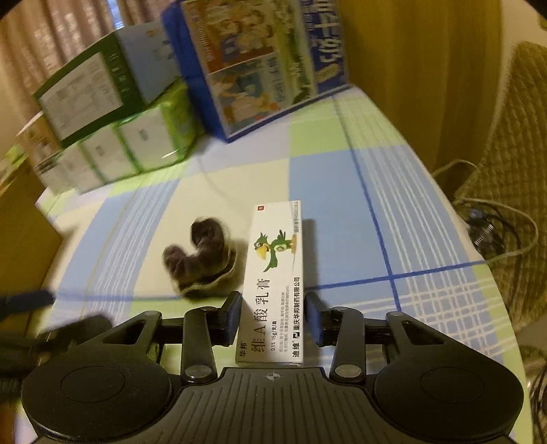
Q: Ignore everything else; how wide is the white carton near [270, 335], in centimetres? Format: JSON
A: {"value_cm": 3}
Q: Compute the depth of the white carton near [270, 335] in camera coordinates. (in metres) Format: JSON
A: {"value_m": 0.12}
